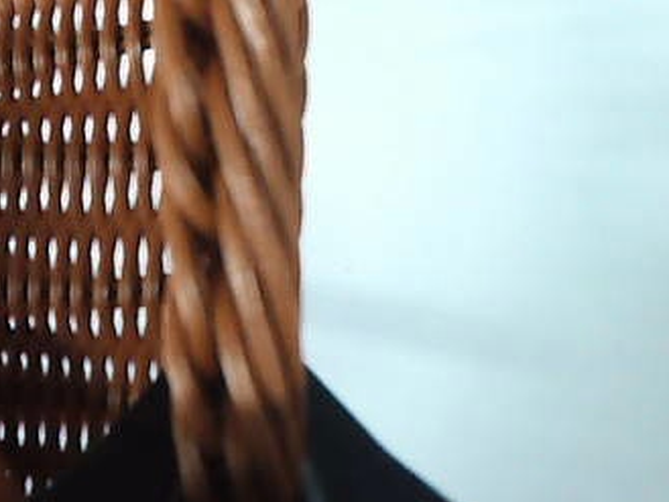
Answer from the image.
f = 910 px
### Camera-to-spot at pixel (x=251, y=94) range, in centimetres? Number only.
9.1

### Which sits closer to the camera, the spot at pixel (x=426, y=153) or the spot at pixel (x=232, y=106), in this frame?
spot at pixel (x=232, y=106)

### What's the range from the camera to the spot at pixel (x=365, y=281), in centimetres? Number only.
28.8

